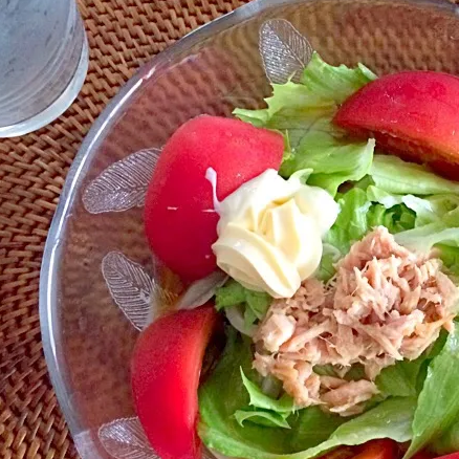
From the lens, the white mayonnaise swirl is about 39.6 centimeters away.
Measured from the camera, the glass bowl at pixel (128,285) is 43.9 centimeters away.
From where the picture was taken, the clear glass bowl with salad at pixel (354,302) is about 39.7 centimeters away.
